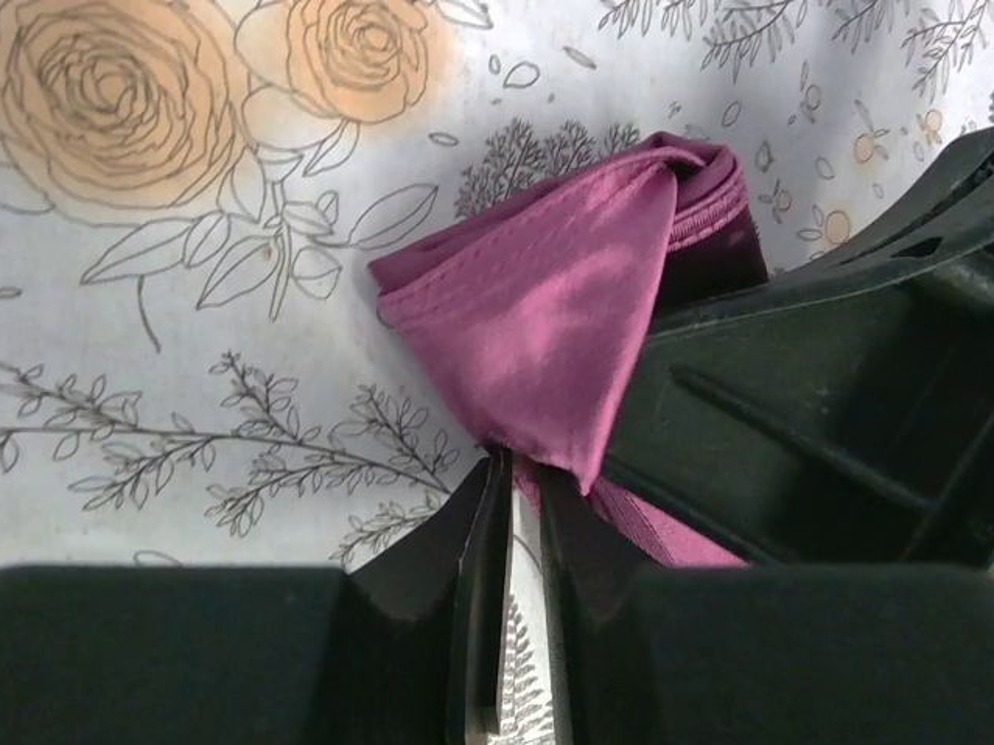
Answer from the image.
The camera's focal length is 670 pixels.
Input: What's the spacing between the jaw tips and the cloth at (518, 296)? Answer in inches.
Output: 1.7
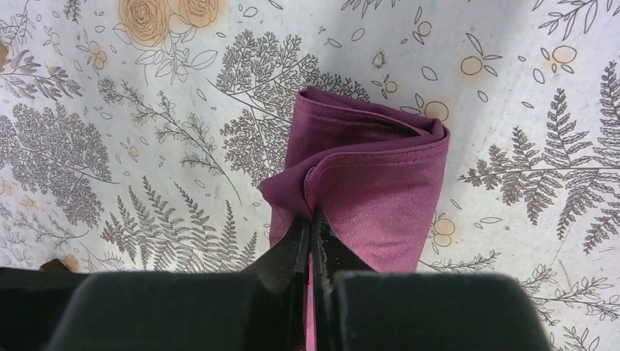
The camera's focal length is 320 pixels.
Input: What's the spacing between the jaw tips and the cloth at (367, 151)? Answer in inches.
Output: 1.6
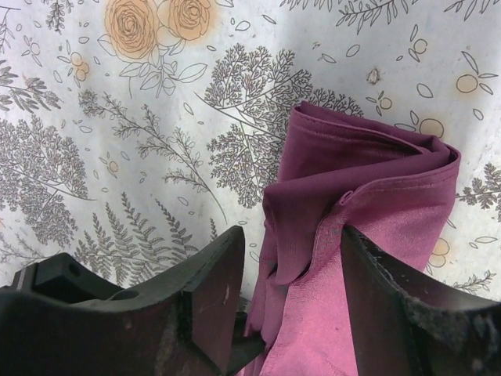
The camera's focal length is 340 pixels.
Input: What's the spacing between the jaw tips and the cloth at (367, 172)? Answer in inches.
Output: 1.7
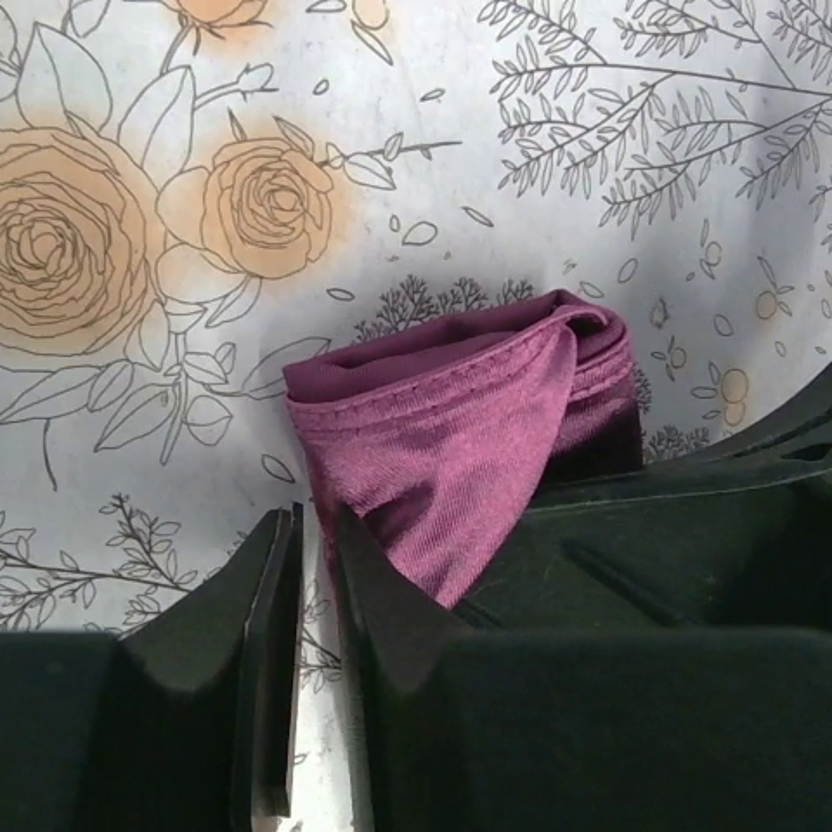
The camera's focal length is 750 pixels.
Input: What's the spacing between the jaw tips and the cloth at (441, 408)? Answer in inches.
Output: 1.4
